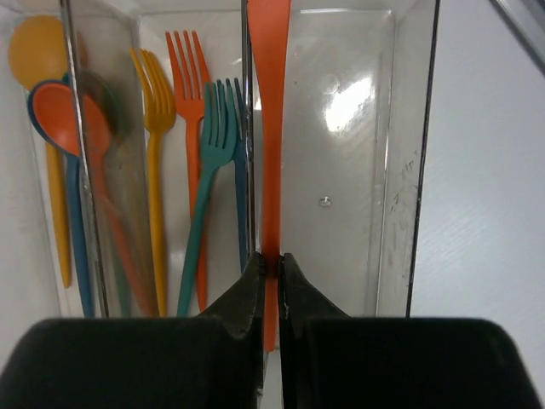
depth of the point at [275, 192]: 5.1in.
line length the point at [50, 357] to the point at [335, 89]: 7.6in.
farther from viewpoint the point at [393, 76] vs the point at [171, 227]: The point at [171, 227].
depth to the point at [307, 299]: 3.6in.
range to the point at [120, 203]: 8.3in.
